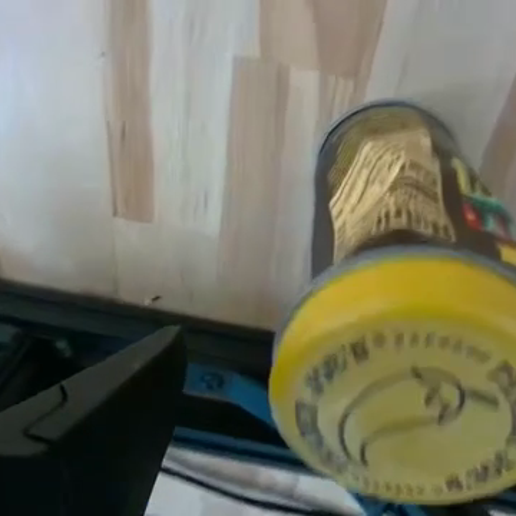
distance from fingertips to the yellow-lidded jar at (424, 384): 42mm
